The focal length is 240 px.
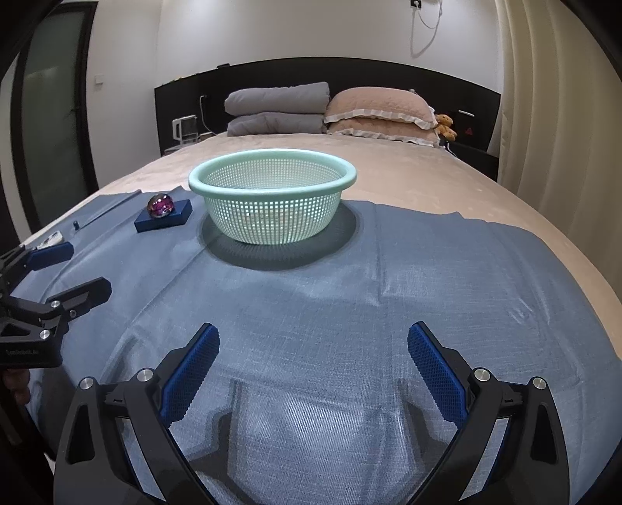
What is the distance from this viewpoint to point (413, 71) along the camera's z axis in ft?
3.828

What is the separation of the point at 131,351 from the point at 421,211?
15.66 inches

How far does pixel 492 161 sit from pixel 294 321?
5.625 feet

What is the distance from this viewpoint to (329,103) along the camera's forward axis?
1201mm

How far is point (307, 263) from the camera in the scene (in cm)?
24.2

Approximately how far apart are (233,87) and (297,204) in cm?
186.2

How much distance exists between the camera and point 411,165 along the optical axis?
62.8 centimetres

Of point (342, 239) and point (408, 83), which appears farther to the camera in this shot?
point (408, 83)

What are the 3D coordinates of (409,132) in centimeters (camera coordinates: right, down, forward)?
(56.1, -71.1, 113.0)

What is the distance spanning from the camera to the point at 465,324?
6.63 inches

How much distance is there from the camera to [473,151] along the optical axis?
1.186m

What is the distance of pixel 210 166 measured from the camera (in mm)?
293

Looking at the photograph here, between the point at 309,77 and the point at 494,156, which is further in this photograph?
the point at 309,77

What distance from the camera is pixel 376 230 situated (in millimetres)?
292

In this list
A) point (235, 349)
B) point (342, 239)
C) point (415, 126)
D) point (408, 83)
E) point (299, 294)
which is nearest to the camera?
point (235, 349)

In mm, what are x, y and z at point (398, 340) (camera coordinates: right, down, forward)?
(66, 61, 163)

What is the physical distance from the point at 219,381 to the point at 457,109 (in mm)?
1947

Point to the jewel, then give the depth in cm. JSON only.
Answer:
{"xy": [160, 205], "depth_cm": 28.7}
